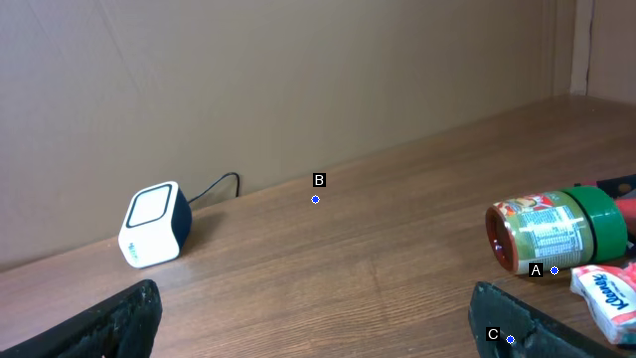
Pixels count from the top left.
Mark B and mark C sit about forty-seven centimetres from each other.
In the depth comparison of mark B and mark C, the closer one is mark C.
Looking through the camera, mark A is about twenty-nine centimetres away.
